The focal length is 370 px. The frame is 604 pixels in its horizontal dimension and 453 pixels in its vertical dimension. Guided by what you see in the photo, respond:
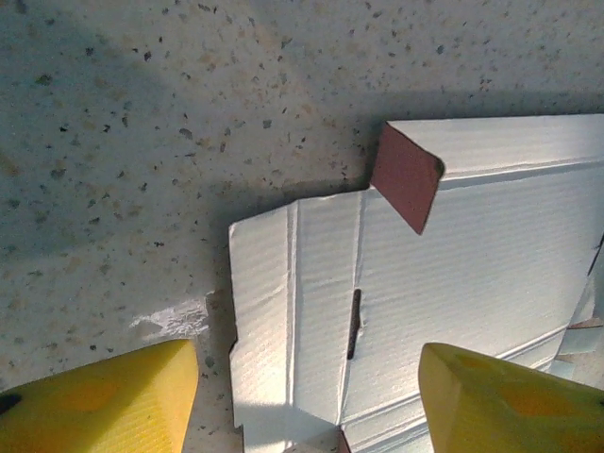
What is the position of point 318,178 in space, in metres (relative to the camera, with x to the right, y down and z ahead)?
(0.006, -0.017, 0.134)

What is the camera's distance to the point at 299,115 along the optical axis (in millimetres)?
123

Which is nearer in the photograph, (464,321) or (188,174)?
(188,174)

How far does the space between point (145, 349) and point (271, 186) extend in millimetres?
66

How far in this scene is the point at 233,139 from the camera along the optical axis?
116mm

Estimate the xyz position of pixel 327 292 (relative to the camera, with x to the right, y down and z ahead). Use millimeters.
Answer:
(11, 28, 155)

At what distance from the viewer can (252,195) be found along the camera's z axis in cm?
12.6

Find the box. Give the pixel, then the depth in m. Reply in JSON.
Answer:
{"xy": [472, 255], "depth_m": 0.191}

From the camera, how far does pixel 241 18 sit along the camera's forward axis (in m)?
0.105

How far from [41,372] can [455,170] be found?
0.173 meters

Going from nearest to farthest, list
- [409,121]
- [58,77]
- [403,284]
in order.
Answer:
[58,77]
[409,121]
[403,284]

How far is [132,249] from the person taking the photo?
11.4 cm

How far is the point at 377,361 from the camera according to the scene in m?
0.187

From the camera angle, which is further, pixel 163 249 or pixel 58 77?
pixel 163 249

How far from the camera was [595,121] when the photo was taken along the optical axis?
196 millimetres

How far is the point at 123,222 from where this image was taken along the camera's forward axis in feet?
0.362

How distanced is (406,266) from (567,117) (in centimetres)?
11.4

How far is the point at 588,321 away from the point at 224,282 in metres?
0.300
